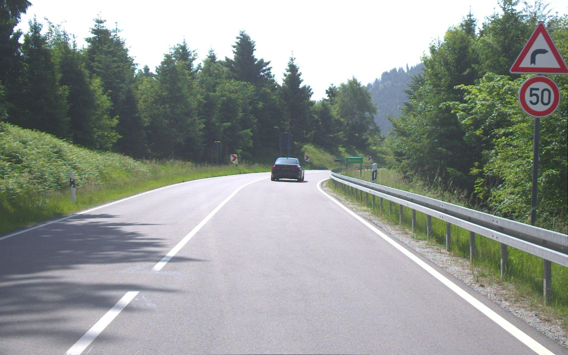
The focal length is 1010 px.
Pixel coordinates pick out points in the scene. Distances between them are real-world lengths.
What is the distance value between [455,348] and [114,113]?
184 feet

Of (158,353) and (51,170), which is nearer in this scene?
(158,353)

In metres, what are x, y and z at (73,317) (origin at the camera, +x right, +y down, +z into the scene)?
(-1.90, 1.30, 9.22)

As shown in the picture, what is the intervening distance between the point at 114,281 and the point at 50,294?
1.07 m

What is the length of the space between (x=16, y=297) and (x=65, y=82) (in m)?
44.9

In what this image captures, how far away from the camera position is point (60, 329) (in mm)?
8668

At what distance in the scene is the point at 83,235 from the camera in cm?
1864

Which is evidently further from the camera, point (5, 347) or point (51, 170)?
point (51, 170)

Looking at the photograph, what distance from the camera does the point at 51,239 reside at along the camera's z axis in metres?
18.0

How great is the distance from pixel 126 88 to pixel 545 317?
220ft

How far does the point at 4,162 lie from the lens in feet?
103

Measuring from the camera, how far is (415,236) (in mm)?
18844

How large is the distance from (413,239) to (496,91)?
69.1 feet

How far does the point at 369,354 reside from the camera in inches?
303

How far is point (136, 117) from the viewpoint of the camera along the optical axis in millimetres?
72307

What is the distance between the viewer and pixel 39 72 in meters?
53.5

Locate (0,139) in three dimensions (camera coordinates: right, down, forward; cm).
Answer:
(-921, -113, 3312)

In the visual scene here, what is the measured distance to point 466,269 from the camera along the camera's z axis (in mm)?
13665

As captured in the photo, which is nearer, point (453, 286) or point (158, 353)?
point (158, 353)

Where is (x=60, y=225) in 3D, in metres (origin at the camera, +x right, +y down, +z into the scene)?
(-4.69, 1.09, 21.41)

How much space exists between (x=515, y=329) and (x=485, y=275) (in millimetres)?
3713

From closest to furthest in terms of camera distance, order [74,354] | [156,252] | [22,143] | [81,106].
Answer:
[74,354]
[156,252]
[22,143]
[81,106]

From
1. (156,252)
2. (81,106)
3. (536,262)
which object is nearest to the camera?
(536,262)
